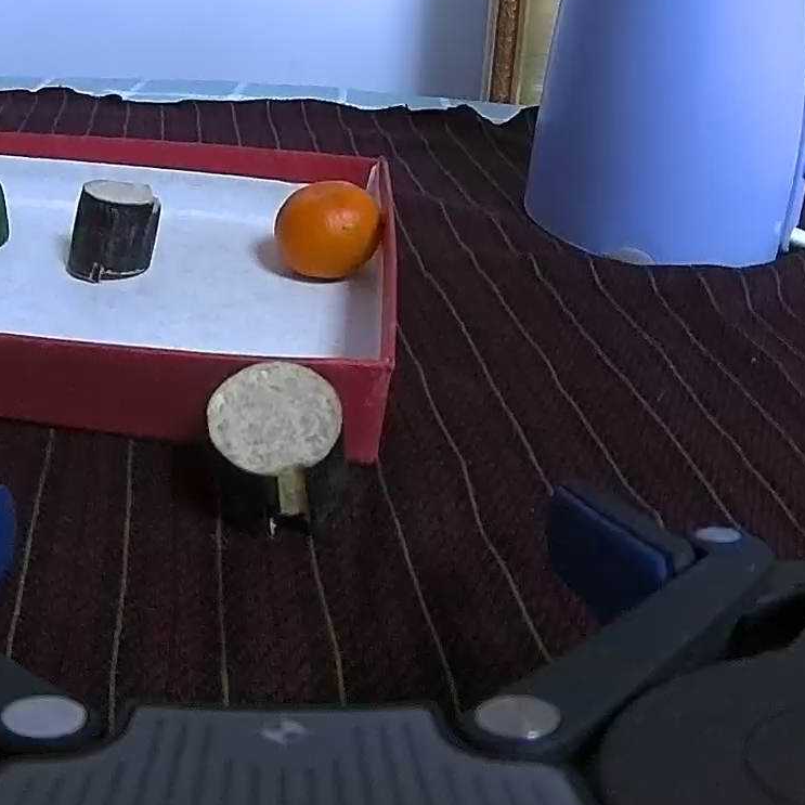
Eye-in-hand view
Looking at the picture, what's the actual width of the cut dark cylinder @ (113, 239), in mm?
33 millimeters
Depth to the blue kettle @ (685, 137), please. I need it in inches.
13.4 inches
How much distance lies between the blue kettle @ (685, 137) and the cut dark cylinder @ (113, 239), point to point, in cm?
26.1 centimeters
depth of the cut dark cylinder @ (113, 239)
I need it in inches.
12.1 inches
